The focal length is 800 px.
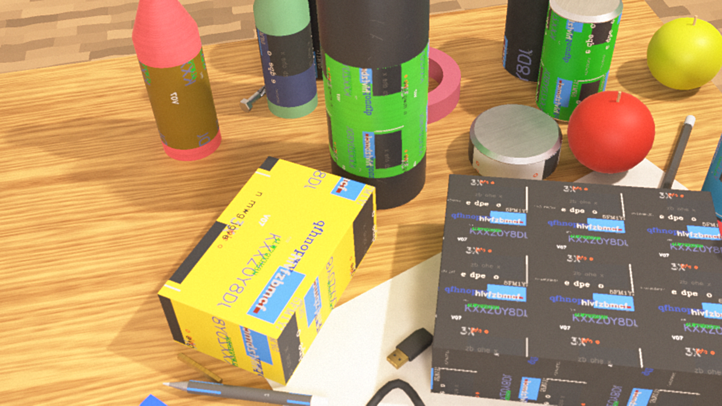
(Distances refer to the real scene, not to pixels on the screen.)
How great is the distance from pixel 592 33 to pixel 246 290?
1.271 feet

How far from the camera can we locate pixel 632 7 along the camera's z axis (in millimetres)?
938

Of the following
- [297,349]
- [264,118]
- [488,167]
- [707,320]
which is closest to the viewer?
[707,320]

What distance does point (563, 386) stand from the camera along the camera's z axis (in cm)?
55.3

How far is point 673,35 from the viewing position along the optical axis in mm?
786

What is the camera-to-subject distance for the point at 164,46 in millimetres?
685

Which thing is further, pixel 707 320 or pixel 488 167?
pixel 488 167

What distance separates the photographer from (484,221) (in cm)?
62.2

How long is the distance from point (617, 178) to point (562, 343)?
0.249 metres

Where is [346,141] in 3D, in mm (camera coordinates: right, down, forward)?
(-12, -52, 673)

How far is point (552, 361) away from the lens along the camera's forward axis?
534 millimetres

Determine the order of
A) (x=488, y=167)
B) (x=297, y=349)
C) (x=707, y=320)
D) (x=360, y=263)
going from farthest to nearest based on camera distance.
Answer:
1. (x=488, y=167)
2. (x=360, y=263)
3. (x=297, y=349)
4. (x=707, y=320)

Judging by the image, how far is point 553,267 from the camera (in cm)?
58.7

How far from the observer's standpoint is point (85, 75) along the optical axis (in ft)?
2.907

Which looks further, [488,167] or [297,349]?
[488,167]

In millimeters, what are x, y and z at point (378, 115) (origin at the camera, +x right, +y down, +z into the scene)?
(14, -71, 643)

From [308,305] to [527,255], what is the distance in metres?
0.167

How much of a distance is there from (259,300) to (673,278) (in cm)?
29.9

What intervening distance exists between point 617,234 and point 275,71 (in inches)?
14.20

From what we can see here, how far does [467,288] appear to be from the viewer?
57.6 cm

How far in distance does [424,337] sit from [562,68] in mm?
304

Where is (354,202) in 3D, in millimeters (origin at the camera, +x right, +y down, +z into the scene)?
(-5, 0, 639)
